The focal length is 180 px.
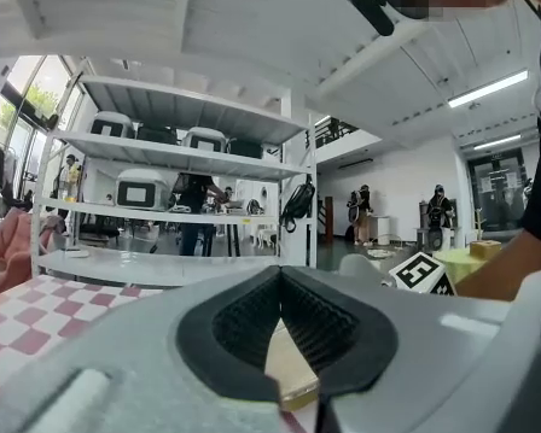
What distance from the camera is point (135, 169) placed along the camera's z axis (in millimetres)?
1015

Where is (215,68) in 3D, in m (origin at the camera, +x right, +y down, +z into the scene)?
(-0.693, -1.742, 1.683)

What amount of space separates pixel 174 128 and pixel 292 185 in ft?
4.291

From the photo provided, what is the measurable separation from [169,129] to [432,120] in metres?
4.536

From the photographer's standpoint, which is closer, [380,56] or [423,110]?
[380,56]

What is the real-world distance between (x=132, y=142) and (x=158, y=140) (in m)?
0.270

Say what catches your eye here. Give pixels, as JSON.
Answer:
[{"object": "container", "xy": [288, 367]}]

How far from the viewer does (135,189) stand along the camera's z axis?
38.85 inches

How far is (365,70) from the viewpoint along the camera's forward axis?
1.770 m

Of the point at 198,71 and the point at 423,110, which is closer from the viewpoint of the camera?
the point at 198,71

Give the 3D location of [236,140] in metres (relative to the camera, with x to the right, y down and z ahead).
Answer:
(-0.287, -0.611, 1.379)

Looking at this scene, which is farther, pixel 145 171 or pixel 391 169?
pixel 391 169

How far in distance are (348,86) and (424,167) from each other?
126.21 inches

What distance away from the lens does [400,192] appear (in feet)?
13.960

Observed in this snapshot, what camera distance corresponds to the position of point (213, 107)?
4.102 ft

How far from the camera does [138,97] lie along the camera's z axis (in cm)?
102.9

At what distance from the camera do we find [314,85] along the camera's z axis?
2.221 m

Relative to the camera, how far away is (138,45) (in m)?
1.206
